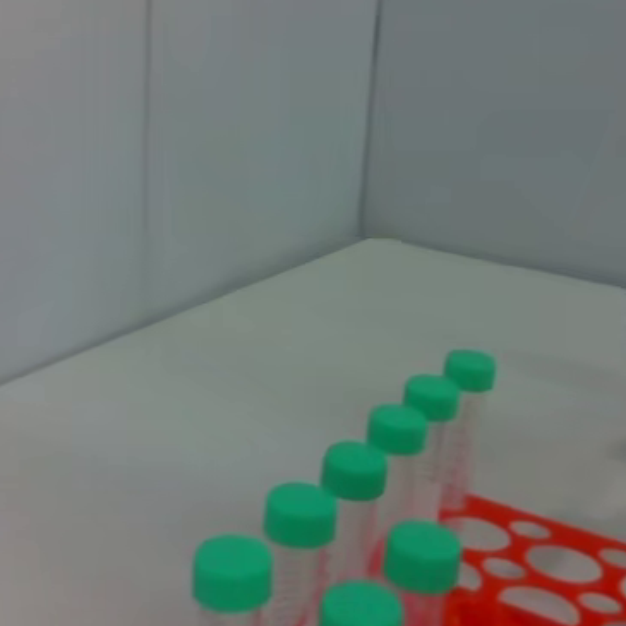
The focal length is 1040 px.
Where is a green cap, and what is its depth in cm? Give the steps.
Pixel: (362, 611)
Opposite edges: (319, 624), (402, 624)
Size in the image = 402 - 319 = 83 px
Real size ≈ 2.0 cm
Depth = focal length * real size / size in the image = 1040 * 2.0 / 83 = 25.1 cm
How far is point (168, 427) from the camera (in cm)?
62.4
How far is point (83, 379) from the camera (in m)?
0.68
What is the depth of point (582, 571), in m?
0.46
